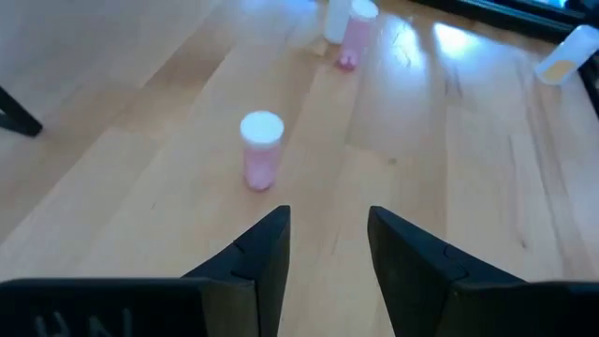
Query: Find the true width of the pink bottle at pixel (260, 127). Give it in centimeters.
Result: 2.2
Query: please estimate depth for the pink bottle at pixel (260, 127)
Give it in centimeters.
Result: 18.7
